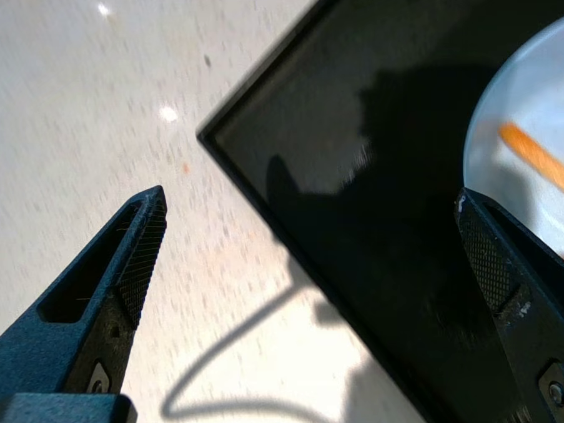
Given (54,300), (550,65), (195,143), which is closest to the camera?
(54,300)

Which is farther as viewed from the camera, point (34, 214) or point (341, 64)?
point (34, 214)

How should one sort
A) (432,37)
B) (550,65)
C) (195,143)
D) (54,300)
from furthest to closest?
(195,143) → (432,37) → (550,65) → (54,300)

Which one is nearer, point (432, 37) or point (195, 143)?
point (432, 37)

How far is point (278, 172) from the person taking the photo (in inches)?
9.55

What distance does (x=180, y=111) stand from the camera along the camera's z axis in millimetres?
266

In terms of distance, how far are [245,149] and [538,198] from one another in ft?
0.52

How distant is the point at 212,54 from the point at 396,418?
0.24 meters

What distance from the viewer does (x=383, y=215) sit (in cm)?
22.2

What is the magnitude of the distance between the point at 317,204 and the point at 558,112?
12.3 cm

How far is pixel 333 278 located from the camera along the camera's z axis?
23.1 centimetres

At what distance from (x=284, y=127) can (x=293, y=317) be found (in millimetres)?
113

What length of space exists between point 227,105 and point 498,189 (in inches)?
6.23

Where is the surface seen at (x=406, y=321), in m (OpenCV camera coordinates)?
(0.066, 0.059, 0.218)

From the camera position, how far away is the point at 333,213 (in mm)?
231

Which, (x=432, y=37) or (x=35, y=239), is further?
(x=35, y=239)

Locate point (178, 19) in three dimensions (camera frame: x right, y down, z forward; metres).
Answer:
(-0.070, -0.128, 0.270)

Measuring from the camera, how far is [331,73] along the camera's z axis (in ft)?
0.77

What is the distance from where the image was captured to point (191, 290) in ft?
0.85

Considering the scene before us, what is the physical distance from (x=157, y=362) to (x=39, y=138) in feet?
0.63

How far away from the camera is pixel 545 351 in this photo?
82 millimetres

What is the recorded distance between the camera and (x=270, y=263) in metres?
0.24

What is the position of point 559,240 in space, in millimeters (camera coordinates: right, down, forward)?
(130, 14, 191)
